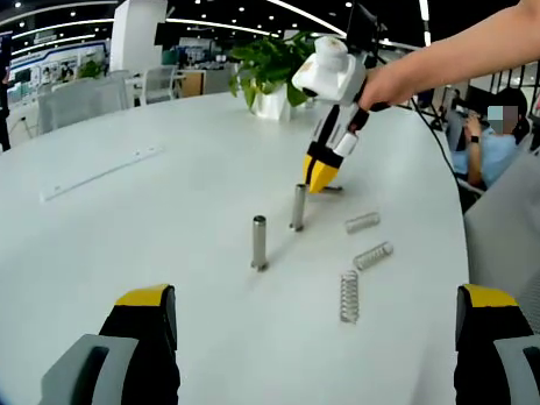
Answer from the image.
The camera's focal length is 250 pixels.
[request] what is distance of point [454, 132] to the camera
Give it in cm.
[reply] 217 cm
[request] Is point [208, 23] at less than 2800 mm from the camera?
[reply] no
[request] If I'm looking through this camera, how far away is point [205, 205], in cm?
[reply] 33 cm
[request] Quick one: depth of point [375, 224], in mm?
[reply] 309 mm
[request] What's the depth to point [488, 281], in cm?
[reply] 21 cm
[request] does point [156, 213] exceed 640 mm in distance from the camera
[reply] no
